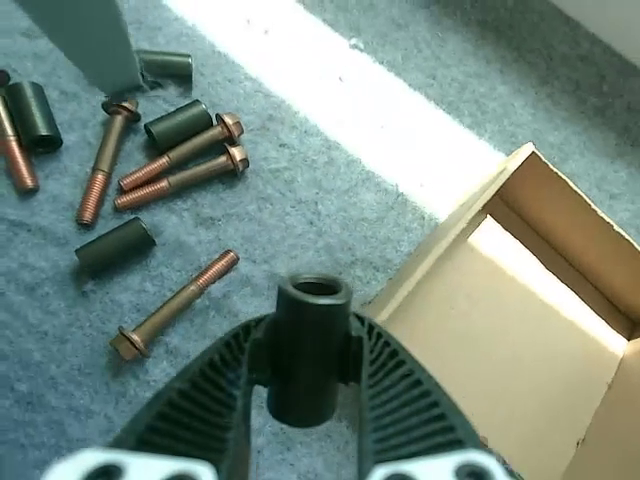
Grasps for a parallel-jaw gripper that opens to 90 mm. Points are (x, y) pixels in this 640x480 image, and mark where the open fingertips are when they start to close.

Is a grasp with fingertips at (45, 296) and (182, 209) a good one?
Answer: Yes

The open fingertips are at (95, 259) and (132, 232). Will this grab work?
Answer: No

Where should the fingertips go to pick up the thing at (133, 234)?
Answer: [[97, 221], [139, 280]]

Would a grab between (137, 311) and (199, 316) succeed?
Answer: No

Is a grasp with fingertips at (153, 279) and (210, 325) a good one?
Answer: Yes

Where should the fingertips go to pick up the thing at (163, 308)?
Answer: [[157, 281], [207, 321]]

